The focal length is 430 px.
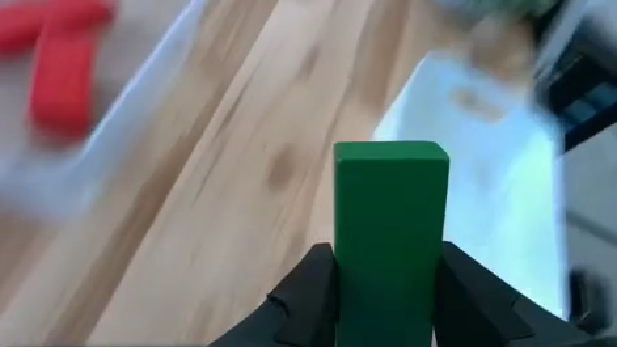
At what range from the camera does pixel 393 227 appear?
9.0 cm

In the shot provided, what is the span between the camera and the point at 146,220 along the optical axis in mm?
280

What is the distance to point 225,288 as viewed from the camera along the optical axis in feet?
0.912

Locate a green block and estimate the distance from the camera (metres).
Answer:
(391,267), 0.092 metres

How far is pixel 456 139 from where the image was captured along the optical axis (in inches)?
15.63

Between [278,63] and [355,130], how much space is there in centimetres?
9.1

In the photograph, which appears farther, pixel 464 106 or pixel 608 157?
pixel 608 157

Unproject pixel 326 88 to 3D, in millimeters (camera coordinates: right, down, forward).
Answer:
(18, -78, 392)

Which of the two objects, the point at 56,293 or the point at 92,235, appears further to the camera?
the point at 92,235

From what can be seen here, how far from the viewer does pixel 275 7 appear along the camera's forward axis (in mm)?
418

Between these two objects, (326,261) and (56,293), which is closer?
(326,261)

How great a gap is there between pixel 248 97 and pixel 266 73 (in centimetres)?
3.3

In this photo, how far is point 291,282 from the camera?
0.082 metres

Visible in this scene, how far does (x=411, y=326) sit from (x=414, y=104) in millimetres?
304

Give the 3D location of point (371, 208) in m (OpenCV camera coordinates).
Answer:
(0.013, 0.008, 0.089)

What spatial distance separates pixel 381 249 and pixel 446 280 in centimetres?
1.5

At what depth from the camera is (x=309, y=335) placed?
61 millimetres

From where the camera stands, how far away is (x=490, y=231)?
14.83 inches
